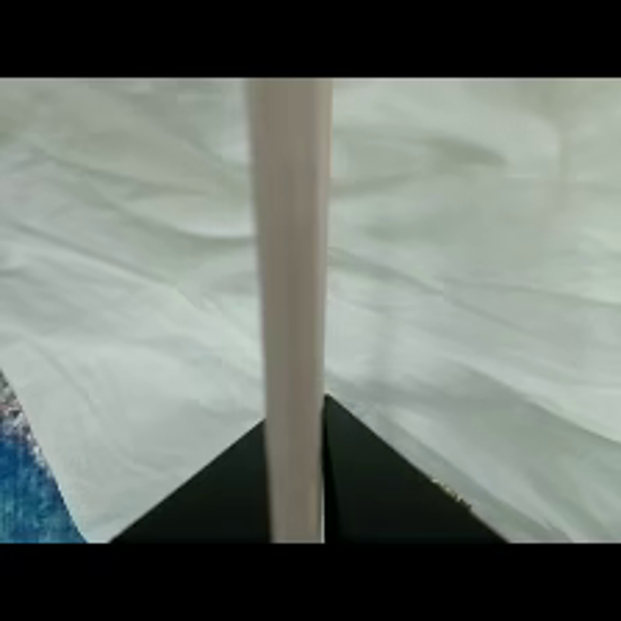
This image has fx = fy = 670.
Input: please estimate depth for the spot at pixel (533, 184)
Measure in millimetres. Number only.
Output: 197
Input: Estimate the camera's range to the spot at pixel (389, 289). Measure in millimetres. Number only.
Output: 208
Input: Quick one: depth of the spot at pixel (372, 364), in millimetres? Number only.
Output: 213
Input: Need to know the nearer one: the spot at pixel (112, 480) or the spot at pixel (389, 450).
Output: spot at pixel (389, 450)
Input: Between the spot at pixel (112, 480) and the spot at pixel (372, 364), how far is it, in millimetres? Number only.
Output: 102
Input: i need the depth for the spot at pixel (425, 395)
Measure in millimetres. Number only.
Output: 211
